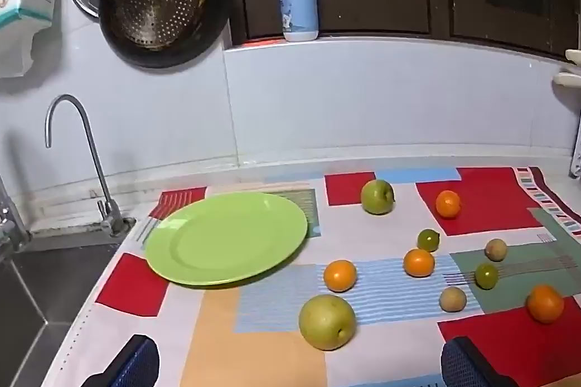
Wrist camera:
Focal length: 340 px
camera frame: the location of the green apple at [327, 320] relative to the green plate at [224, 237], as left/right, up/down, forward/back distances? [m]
0.125 to the right, 0.070 down, 0.183 back
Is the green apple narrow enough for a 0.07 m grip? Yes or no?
yes
